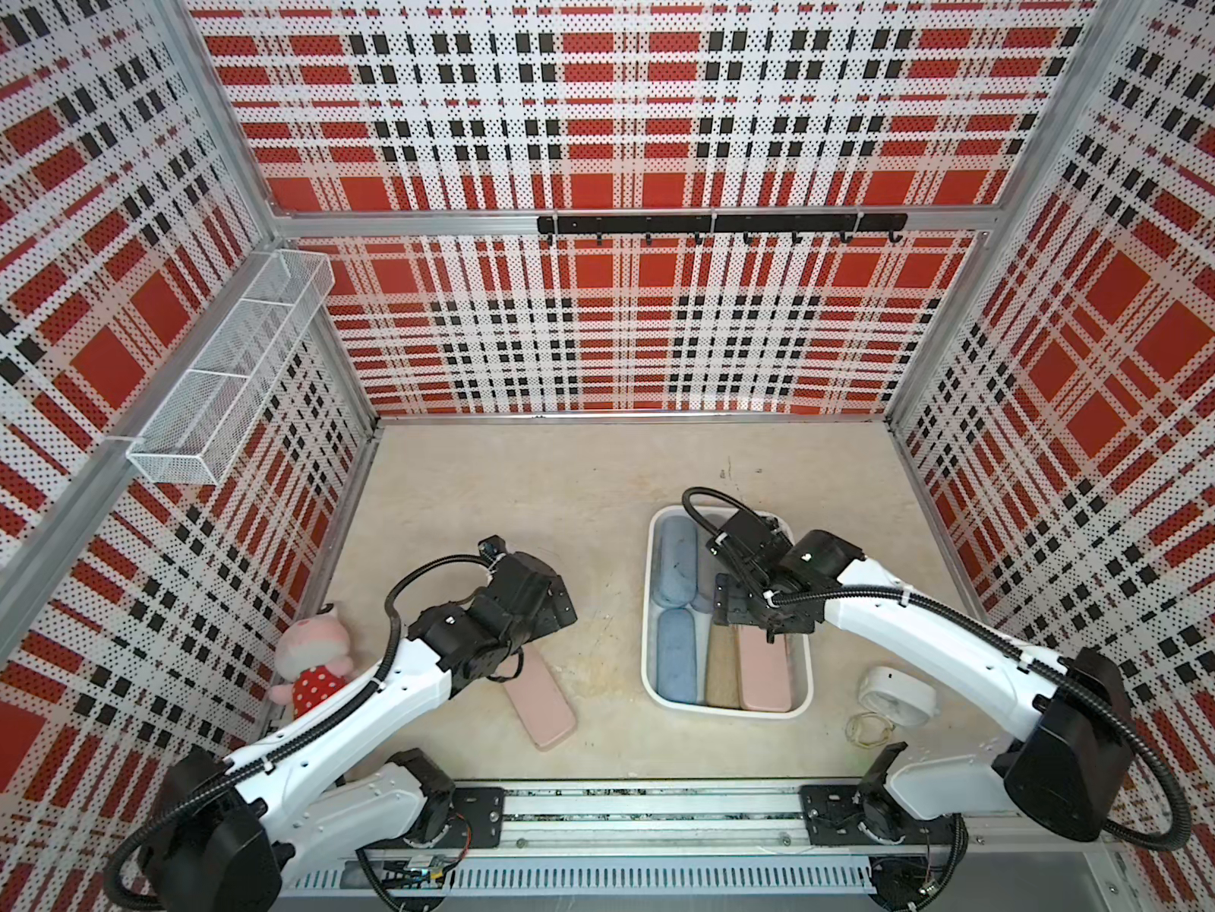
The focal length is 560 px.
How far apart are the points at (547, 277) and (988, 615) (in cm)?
99.4
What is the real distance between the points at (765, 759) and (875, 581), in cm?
42.2
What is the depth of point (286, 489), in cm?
97.7
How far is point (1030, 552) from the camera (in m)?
0.881
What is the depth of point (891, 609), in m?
0.501
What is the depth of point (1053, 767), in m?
0.412
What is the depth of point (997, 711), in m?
0.450
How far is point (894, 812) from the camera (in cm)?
64.9
